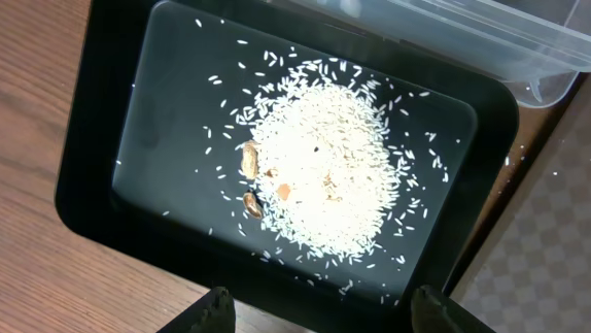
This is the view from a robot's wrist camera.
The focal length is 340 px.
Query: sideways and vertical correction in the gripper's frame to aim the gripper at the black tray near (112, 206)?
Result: 17.0 cm left / 6.3 cm down
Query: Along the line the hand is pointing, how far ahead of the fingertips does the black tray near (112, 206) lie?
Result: 16.7 cm
